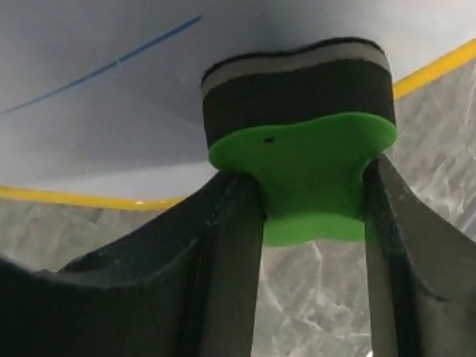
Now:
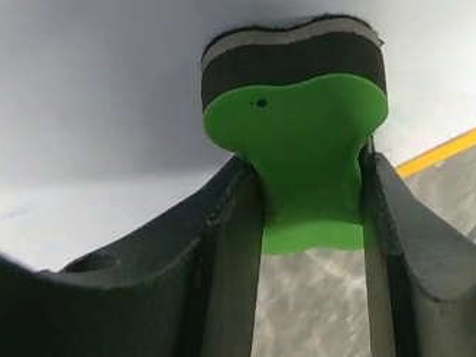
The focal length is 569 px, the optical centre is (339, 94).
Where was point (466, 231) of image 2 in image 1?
out of view
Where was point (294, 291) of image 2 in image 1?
hidden
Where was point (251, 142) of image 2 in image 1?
moved
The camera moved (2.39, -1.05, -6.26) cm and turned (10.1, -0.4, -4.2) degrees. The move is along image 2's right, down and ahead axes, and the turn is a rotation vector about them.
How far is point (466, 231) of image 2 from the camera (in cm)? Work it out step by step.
In image 1: out of view, so can't triangulate
Estimated depth ≈ 40.1 cm
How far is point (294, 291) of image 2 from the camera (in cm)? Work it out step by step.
In image 1: hidden, so can't triangulate
Estimated depth ≈ 32.1 cm
